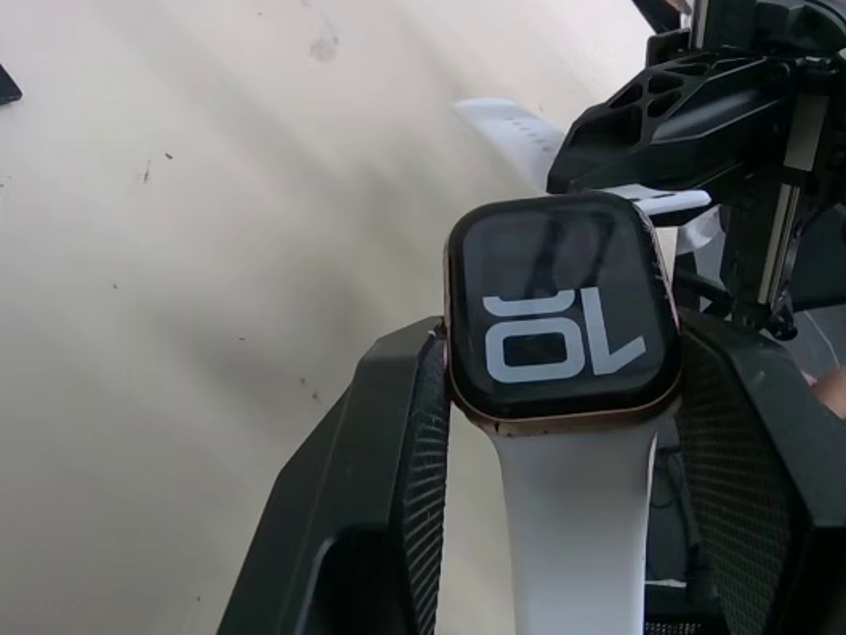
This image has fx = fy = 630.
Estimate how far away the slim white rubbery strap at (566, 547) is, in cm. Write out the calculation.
True size ≈ 2.1 cm
Endpoints: (511, 554), (645, 539)
Size in pixels = √((645 - 511)² + (554 - 539)²) = 135 px
Distance = focal length × true size / size in pixels = 630 × 2.1 / 135 = 9.8 cm
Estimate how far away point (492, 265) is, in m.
0.099
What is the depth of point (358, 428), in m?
0.067
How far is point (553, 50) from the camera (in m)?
0.366
